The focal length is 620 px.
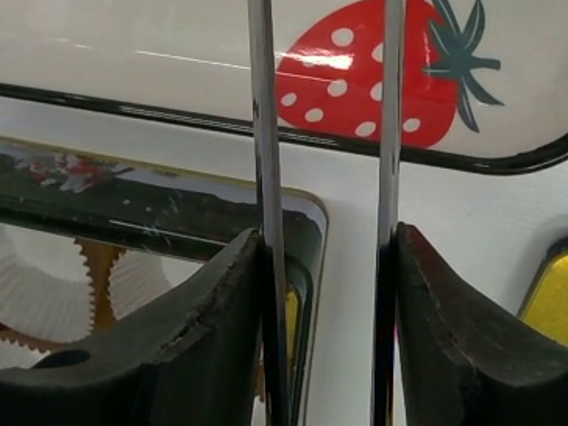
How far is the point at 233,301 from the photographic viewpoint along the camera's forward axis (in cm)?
10.1

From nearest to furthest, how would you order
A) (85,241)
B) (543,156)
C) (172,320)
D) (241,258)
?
(172,320), (241,258), (543,156), (85,241)

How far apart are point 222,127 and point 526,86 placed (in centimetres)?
11.7

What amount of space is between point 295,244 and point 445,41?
94mm

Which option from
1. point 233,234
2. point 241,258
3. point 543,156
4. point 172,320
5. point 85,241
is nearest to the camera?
point 172,320

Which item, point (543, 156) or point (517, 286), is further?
point (517, 286)

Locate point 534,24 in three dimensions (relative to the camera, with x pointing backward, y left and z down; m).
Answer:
(-0.205, -0.088, -0.067)

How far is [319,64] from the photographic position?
0.762 ft

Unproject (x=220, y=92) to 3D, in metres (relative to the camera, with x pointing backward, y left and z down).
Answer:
(-0.248, 0.025, -0.048)

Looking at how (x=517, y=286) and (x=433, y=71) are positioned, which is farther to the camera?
(x=517, y=286)

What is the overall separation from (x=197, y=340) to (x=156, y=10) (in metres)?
0.183

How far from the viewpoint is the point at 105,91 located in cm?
25.9

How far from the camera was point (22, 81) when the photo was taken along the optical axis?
0.266 metres

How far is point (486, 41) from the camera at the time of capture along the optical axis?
0.697 ft

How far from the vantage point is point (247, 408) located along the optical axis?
109 mm

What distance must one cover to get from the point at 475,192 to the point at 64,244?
18.8 cm

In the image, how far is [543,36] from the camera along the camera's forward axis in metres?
0.206

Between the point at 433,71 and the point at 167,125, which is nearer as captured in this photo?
the point at 433,71

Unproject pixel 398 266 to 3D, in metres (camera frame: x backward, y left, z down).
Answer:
(-0.117, -0.022, 0.010)

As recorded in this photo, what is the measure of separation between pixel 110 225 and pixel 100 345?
0.525 ft

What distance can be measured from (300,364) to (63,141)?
0.143m

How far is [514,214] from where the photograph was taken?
9.85 inches

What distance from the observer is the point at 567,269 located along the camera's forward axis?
0.252m
